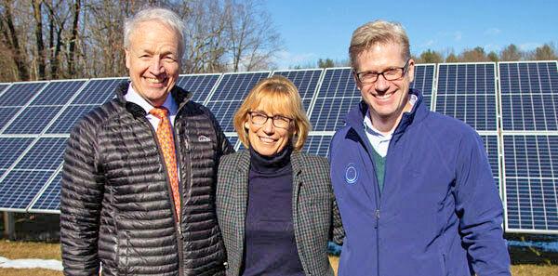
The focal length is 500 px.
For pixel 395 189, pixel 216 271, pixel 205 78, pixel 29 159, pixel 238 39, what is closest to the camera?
pixel 395 189

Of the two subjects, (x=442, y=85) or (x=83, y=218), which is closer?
(x=83, y=218)

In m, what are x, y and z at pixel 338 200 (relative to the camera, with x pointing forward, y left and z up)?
(2.82, -0.34, -0.35)

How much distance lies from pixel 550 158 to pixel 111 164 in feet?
22.0

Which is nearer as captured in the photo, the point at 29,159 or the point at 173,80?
the point at 173,80

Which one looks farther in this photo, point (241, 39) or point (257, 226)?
point (241, 39)

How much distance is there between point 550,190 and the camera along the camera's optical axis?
6.80 meters

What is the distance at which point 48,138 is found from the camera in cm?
960

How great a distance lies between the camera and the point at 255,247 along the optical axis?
2932mm

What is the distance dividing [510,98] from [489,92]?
15.5 inches

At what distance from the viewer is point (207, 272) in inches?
116

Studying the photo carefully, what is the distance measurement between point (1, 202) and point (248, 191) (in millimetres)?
6889

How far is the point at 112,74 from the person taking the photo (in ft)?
78.5

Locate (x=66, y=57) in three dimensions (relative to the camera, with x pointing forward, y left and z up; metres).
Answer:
(24.73, 10.54, 4.01)

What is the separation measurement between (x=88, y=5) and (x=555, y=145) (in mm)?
21944

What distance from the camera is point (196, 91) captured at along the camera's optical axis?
1043cm

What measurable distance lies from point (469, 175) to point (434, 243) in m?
0.38

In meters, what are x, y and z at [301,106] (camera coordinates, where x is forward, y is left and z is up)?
(3.11, -0.14, 0.20)

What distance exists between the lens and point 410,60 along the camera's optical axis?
2652 mm

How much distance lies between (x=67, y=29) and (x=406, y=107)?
85.9ft

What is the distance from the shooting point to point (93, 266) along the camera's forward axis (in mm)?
2771

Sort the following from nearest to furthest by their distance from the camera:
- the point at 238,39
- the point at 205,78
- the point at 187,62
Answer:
the point at 205,78, the point at 187,62, the point at 238,39

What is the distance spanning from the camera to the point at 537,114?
813cm
